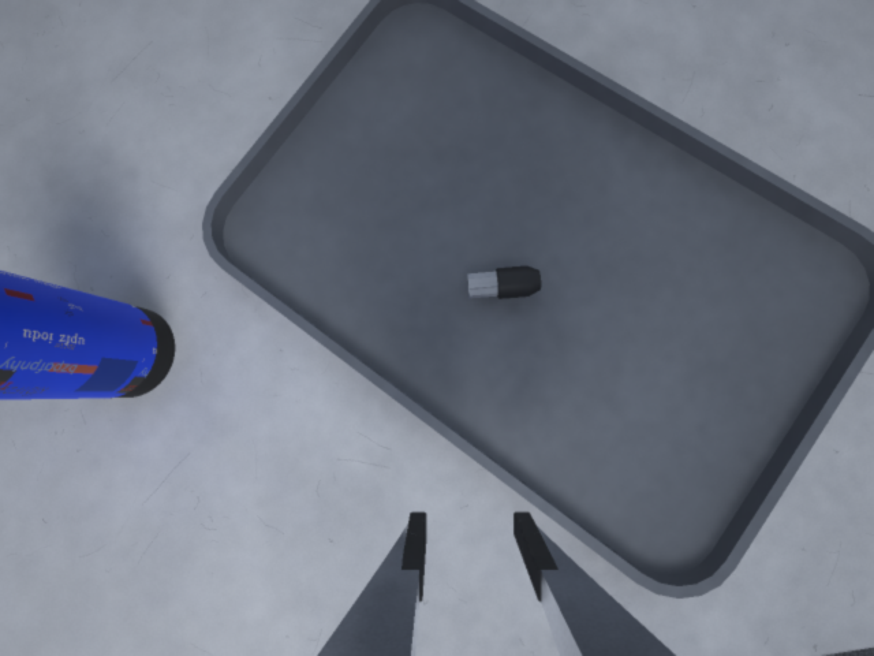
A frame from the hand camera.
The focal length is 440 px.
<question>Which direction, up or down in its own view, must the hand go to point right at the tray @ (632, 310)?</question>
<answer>Up.</answer>
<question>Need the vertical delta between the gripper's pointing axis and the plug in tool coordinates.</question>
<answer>Up: 9.0 centimeters.</answer>
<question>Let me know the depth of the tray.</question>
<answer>About 22.8 centimeters.</answer>
